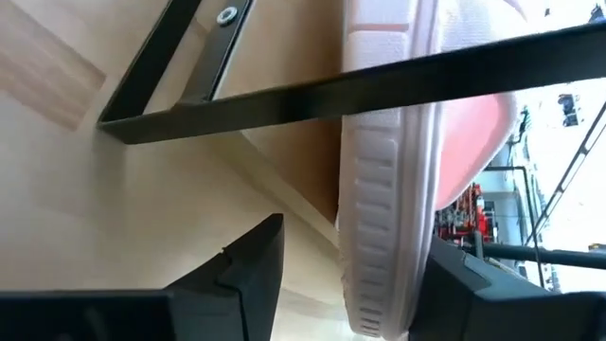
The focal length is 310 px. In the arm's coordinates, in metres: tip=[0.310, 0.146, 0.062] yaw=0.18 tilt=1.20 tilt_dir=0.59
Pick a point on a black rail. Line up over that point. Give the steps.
Black rail: at (380, 80)
Where the gripper would land: (196, 219)
Gap right in the picture ≈ -0.047 m, ignoring height (the point only appears right of the landing spot because of the viewpoint)
Gap up in the picture ≈ 0.034 m
Picture right, in the arm's axes = (cos(yaw), sin(yaw)) = (cos(0.18), sin(0.18)) = (0.984, 0.179)
Picture up, in the arm's axes = (-sin(yaw), cos(yaw)) = (-0.179, 0.984)
Move = gap right × picture right + gap up × picture up = -0.047 × (0.984, 0.179) + 0.034 × (-0.179, 0.984) = (-0.052, 0.025) m
Goal = tip + move = (0.310, 0.146) + (-0.052, 0.025) = (0.258, 0.171) m
Length of the move = √((-0.052)² + 0.025²) = 0.058 m
Already lined up (within 0.02 m)? 0.058 ≥ 0.02, so no
